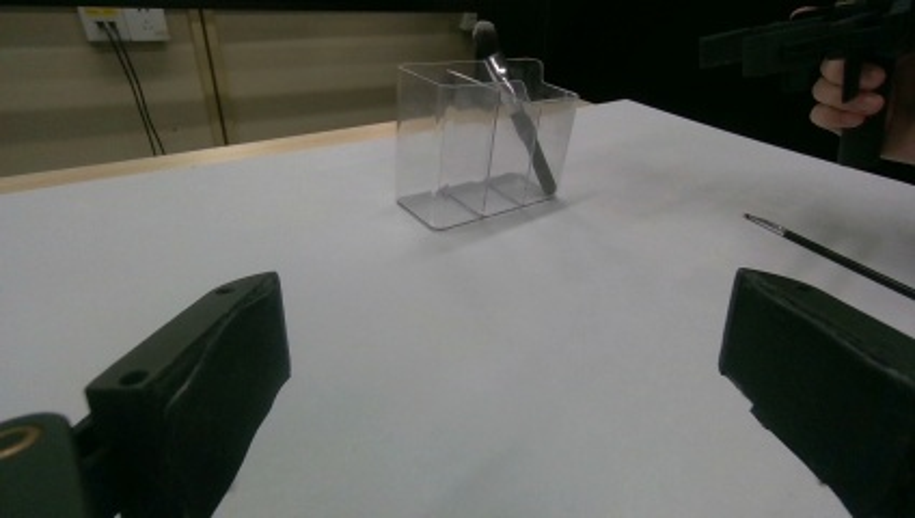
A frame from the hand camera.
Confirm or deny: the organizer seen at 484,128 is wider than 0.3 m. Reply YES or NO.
NO
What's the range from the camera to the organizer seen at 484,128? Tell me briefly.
Roughly 0.308 m from the viewpoint.
